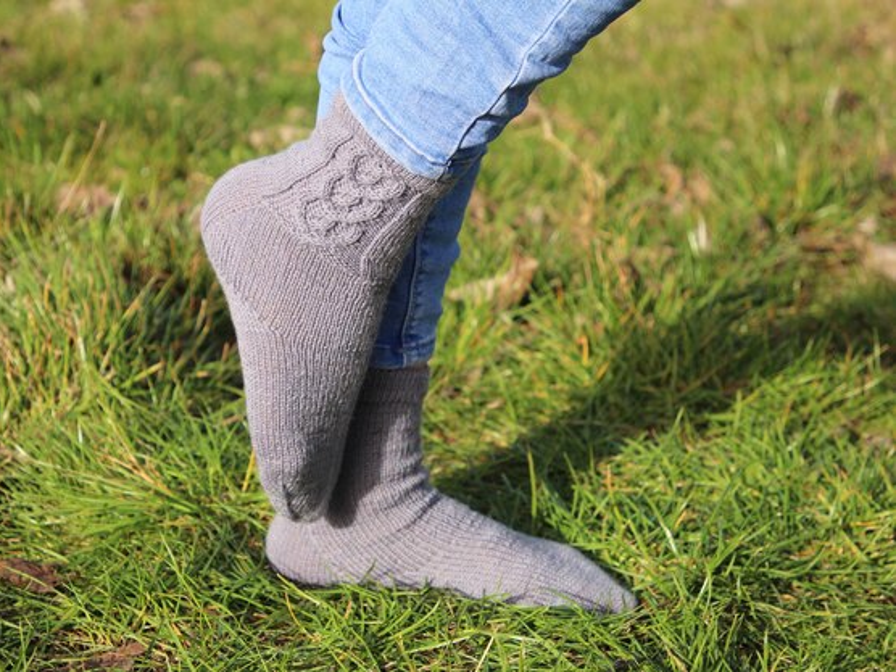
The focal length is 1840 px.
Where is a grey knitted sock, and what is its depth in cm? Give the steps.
Pixel: (311, 292)
Edge pixels: (286, 514), (340, 99)
Size in the image = √((340 − 286)² + (514 − 99)²) = 418 px
Actual size ≈ 28.1 cm
Distance = focal length × actual size / size in the image = 1840 × 28.1 / 418 = 123.7 cm
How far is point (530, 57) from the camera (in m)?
1.113
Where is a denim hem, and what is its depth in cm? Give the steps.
Pixel: (395, 136)
Edge pixels: (340, 87), (453, 176)
Size in the image = √((453 − 340)² + (176 − 87)²) = 144 px
Actual size ≈ 9.0 cm
Distance = focal length × actual size / size in the image = 1840 × 9.0 / 144 = 115.0 cm
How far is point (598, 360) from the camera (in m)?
1.692
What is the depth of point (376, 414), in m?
1.346
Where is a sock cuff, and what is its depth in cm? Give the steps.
Pixel: (356, 131)
Edge pixels: (326, 115), (443, 194)
Size in the image = √((443 − 326)² + (194 − 115)²) = 141 px
Actual size ≈ 9.0 cm
Distance = focal length × actual size / size in the image = 1840 × 9.0 / 141 = 117.4 cm
